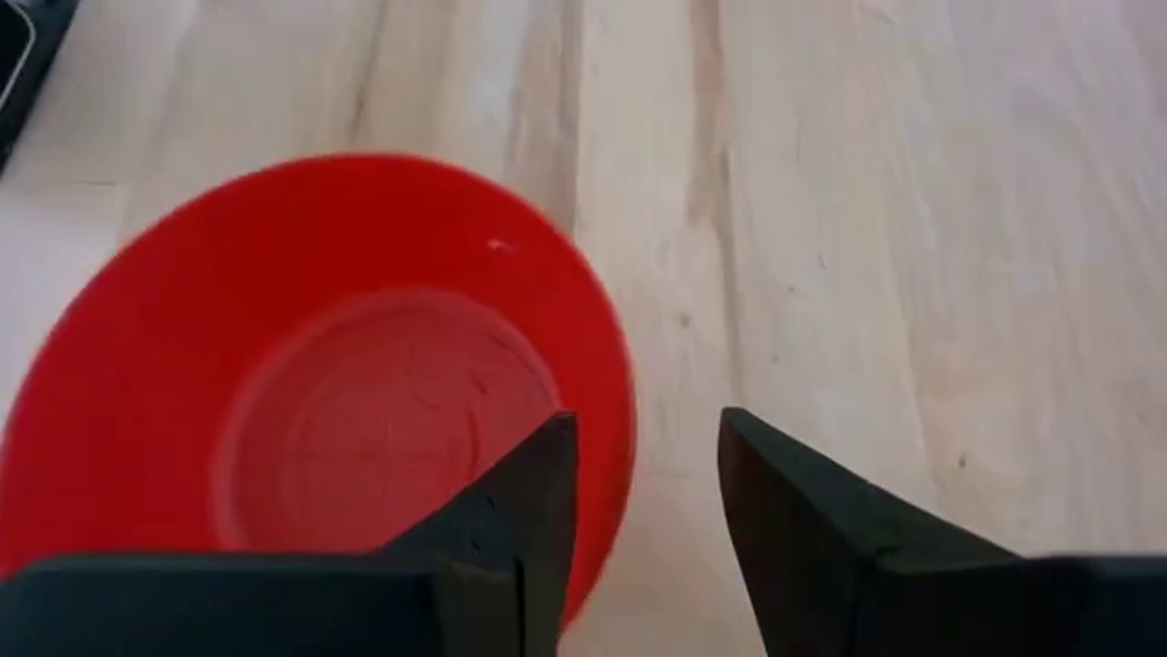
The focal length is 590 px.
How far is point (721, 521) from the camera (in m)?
0.147
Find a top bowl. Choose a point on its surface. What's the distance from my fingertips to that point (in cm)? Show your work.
Where the fingertips would meet: at (644, 431), depth ≈ 10.9 cm
Top bowl: at (321, 345), depth ≈ 16.3 cm
Forward = object depth - fingertip depth = 16.3 - 10.9 = 5.4 cm
Right of the fingertips ≈ -8.4 cm
Down from the fingertips ≈ -1.4 cm
Total distance = √(forward² + right² + down²) = √(5.4² + (-8.4)² + (-1.4)²) = 10.1 cm
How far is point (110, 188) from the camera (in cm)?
18.5
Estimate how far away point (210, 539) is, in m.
0.139
